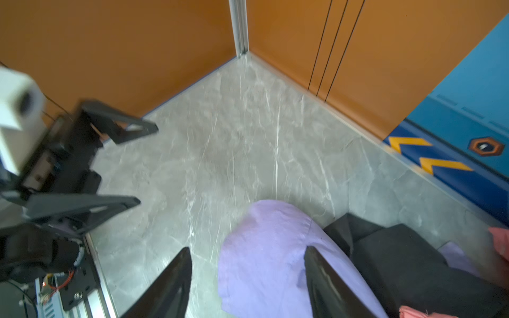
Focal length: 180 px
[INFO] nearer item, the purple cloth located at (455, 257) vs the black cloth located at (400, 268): The black cloth.
